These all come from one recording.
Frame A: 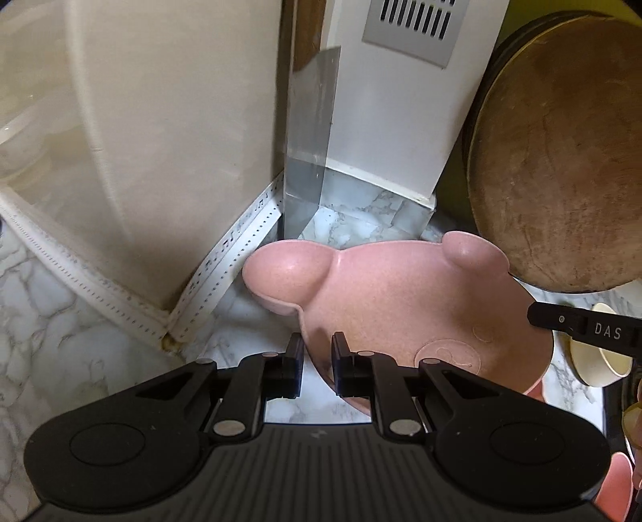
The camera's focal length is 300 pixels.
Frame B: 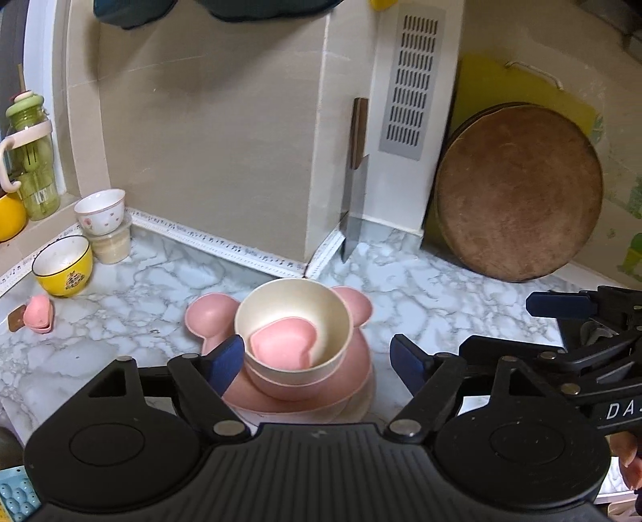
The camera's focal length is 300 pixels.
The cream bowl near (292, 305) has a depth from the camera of 12.8 inches.
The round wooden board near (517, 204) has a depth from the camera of 18.4 inches.
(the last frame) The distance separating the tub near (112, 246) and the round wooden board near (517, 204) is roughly 30.5 inches.
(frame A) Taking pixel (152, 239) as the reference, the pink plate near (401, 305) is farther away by 2.5 inches.
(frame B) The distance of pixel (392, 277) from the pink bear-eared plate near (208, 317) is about 13.3 inches.
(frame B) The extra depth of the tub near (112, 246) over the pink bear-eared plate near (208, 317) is 4.8 inches.
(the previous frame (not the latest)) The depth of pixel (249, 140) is 7.3 inches.
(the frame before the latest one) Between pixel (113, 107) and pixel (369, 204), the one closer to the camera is pixel (113, 107).
